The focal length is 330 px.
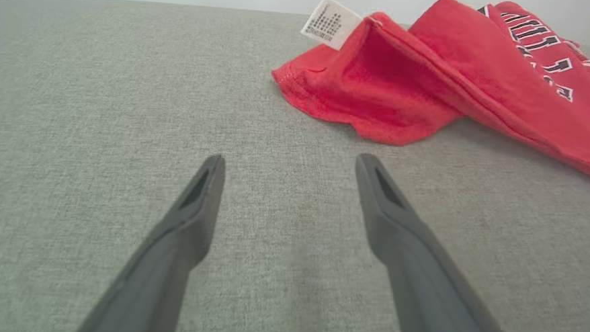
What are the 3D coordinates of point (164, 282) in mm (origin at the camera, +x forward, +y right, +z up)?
(68, -27, -25)

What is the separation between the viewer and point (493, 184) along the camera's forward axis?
0.210m

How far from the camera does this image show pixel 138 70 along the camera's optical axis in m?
0.247

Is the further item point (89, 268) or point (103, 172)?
point (103, 172)

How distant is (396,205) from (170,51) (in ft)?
0.841

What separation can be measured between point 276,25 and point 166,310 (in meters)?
0.339

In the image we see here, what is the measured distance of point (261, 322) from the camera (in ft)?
0.466

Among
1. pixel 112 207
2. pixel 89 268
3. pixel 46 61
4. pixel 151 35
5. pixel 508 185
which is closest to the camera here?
pixel 89 268

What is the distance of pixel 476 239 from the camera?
7.21 inches

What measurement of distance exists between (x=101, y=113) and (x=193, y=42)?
0.121 meters

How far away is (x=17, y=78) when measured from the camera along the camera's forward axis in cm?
22.4

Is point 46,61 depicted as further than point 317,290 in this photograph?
Yes

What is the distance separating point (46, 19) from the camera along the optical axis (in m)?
0.307

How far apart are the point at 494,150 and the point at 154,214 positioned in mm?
228

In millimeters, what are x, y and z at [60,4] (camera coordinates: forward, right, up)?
(344, -266, 183)

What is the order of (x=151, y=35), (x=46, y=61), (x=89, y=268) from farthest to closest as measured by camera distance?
1. (x=151, y=35)
2. (x=46, y=61)
3. (x=89, y=268)

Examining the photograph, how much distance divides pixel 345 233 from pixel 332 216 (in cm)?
1.1

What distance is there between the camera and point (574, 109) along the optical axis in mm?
250

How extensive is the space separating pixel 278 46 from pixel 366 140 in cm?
14.4

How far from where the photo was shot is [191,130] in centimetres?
20.7

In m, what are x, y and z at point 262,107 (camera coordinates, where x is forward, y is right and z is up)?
(0.231, -0.023, 0.042)

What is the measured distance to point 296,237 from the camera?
0.552 ft
